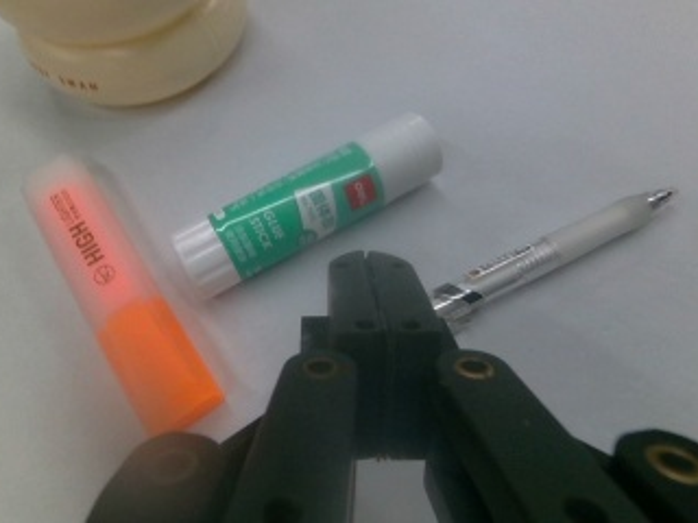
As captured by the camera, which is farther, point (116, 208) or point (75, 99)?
point (75, 99)

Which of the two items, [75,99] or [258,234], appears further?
[75,99]

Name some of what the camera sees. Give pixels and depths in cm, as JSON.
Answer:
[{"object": "pen", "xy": [561, 240], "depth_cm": 16.5}, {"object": "glue stick", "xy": [304, 214], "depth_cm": 15.3}]

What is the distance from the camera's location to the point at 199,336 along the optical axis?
157 mm

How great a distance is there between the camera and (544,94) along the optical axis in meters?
0.203

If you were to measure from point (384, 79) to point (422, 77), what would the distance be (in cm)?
1.6

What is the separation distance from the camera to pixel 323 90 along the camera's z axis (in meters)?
0.209

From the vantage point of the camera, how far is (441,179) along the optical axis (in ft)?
0.604

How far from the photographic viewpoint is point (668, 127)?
0.192 metres

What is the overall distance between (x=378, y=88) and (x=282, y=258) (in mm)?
96

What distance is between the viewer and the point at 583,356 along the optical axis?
151 mm

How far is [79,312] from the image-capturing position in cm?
16.3

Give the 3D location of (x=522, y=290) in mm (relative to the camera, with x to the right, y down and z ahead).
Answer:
(58, 10, 162)

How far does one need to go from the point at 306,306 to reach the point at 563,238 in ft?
0.297

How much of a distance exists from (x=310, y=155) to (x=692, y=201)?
0.465ft

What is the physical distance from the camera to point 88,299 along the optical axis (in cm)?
15.2

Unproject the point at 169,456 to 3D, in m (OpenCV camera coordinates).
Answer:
(-0.022, 0.024, 0.057)
